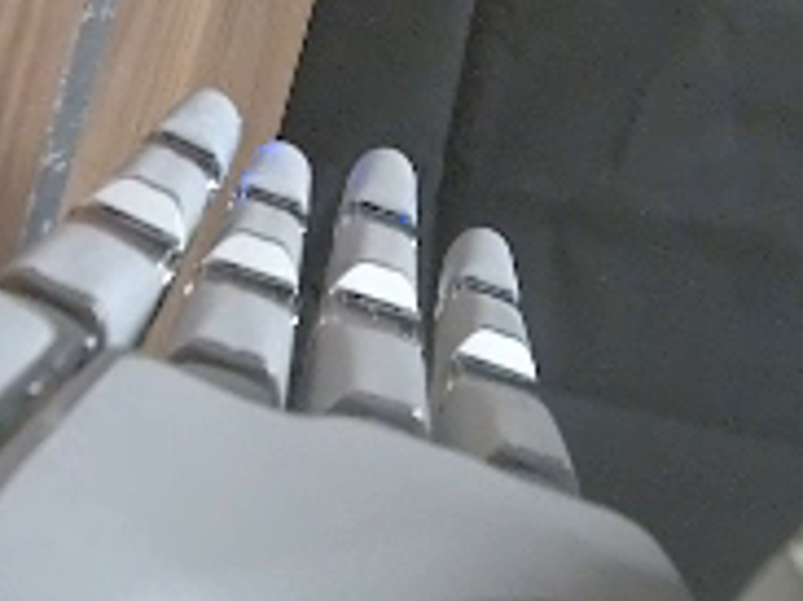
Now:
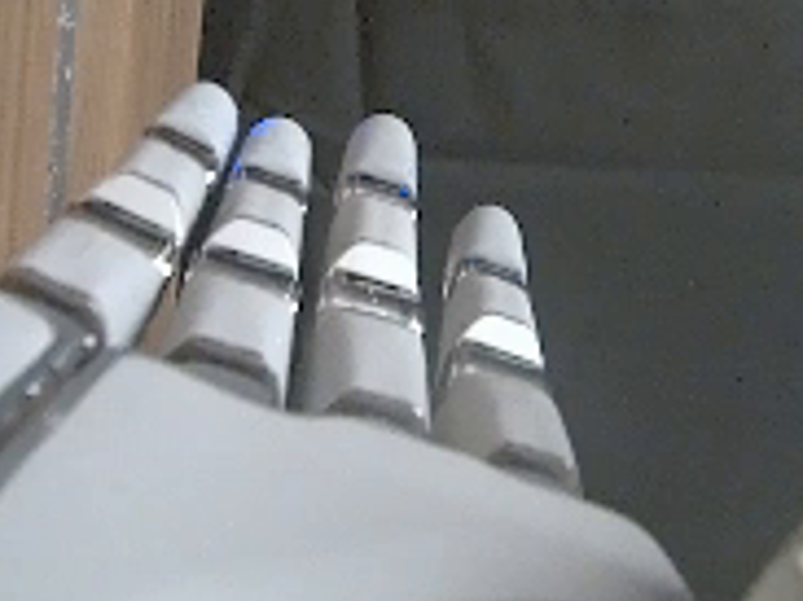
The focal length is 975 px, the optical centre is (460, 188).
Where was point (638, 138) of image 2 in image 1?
[743, 398]
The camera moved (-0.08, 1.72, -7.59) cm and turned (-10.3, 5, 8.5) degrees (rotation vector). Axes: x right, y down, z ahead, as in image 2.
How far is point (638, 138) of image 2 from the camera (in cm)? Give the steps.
In image 1: (743, 398)
Lens distortion: small, but non-square pixels can throw off triangulation
Estimated depth ~ 60.7 cm
